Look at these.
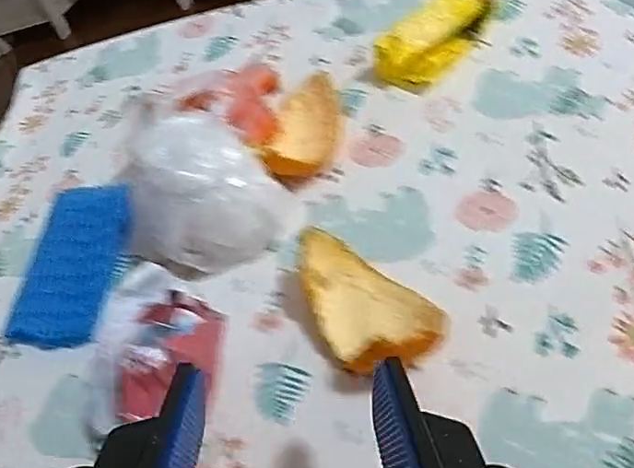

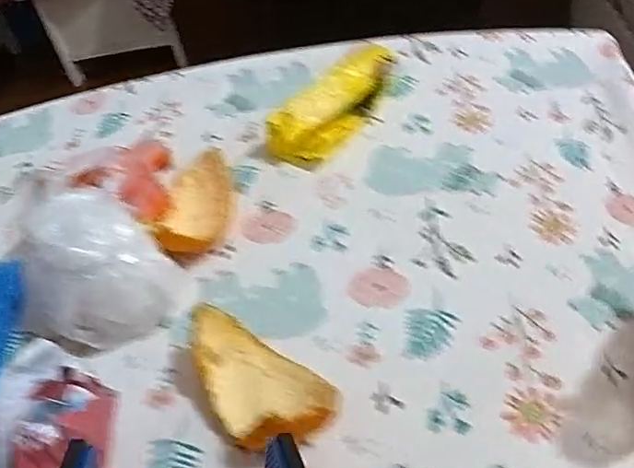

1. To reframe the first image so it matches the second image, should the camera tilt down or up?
up
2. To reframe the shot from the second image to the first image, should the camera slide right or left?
left
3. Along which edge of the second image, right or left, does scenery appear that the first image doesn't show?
right
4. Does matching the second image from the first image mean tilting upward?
yes
